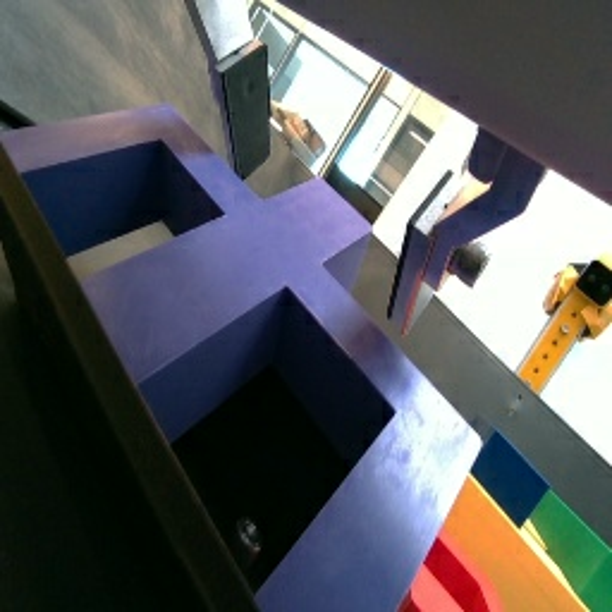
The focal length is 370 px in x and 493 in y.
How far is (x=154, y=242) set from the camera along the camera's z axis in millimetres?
296

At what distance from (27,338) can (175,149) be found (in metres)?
0.070

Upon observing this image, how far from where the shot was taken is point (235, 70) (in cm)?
13.9

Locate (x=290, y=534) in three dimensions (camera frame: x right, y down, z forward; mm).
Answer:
(-3, 61, 133)

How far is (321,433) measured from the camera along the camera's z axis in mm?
135

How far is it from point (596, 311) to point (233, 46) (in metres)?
0.588

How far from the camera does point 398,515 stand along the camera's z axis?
0.271 feet

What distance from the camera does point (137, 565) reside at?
0.090 metres

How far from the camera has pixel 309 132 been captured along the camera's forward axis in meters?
2.843

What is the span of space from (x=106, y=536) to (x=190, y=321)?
45 millimetres

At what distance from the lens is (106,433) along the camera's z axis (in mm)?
73

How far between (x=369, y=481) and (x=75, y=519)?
71mm

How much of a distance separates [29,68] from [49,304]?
22.7cm

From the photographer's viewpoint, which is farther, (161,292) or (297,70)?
(297,70)

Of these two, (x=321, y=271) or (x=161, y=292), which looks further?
(x=321, y=271)

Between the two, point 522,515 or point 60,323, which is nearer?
point 60,323

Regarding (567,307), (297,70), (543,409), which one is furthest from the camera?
(297,70)

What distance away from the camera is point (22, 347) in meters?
0.112

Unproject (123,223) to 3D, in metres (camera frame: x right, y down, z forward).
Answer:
(-0.071, -0.025, 0.150)

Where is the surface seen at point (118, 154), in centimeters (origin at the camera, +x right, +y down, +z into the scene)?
(-6.7, -4.2, 13.6)

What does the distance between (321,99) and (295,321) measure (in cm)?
305.4

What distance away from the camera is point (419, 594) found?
0.416ft

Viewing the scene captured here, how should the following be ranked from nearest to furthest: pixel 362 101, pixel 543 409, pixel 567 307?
pixel 543 409 < pixel 567 307 < pixel 362 101
